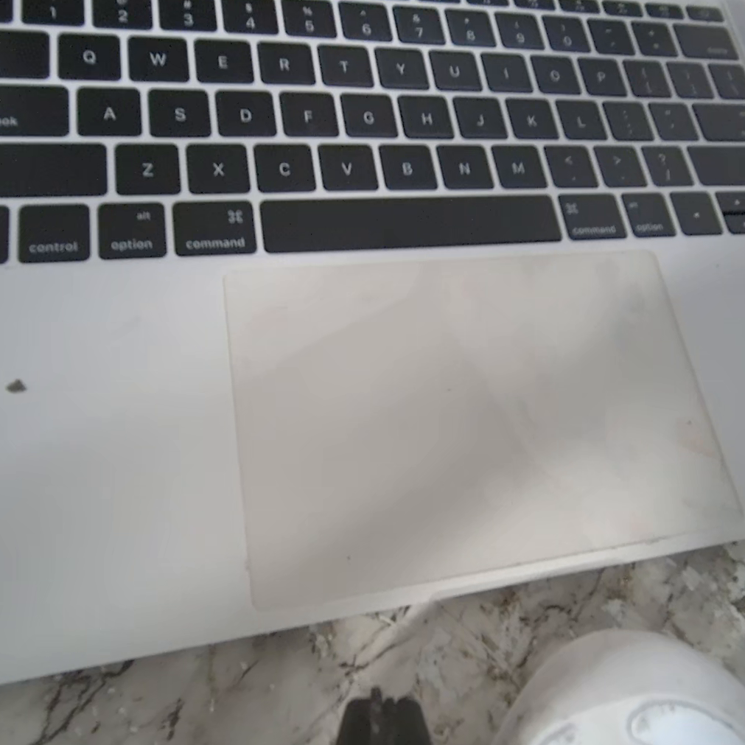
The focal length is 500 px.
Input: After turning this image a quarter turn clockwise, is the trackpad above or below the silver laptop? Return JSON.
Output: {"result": "below"}
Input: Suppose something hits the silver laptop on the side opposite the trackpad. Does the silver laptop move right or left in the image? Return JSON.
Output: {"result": "right"}
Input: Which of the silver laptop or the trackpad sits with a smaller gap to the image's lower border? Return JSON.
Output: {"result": "the trackpad"}
